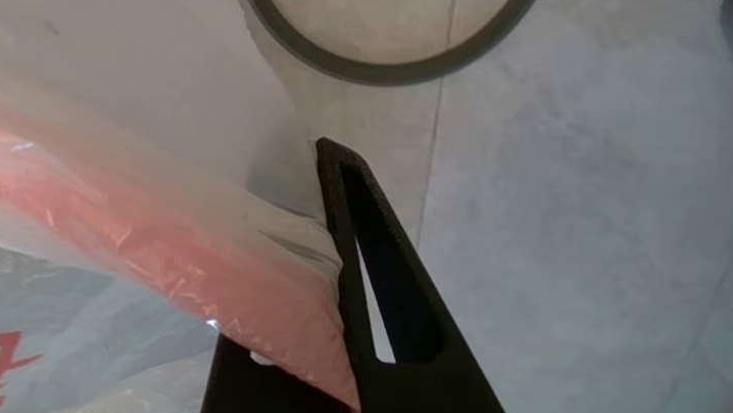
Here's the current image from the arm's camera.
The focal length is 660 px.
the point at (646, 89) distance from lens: 0.611 m
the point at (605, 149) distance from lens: 0.642 m
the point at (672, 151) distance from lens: 0.644 m
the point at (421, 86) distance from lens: 0.605 m
